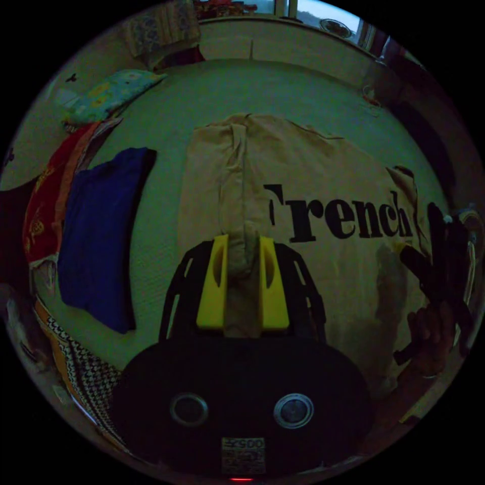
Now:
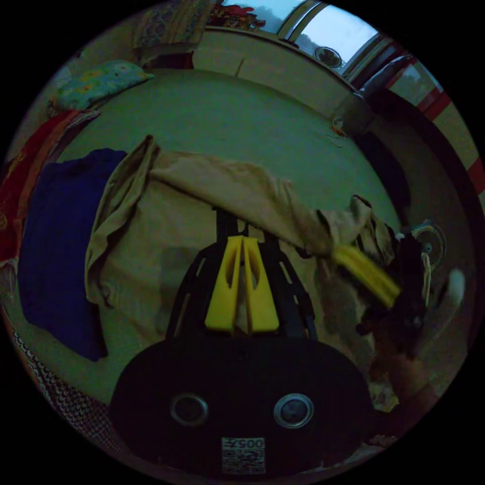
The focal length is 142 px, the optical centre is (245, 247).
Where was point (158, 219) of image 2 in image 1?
[185, 203]
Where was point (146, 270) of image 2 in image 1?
[175, 251]
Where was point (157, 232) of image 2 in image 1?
[185, 215]
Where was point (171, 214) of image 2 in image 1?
[196, 198]
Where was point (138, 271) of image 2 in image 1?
[168, 252]
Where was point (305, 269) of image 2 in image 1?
[343, 249]
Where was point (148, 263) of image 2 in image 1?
[177, 244]
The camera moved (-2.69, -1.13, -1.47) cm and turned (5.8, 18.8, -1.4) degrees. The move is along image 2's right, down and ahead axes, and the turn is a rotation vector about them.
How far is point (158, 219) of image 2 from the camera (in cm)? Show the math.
Match in image 1: (185, 203)
Lens distortion: too large to triangulate
Depth by eye ≈ 18.8 cm
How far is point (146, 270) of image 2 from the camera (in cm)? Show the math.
Match in image 1: (175, 251)
Lens distortion: too large to triangulate
Depth by eye ≈ 16.6 cm
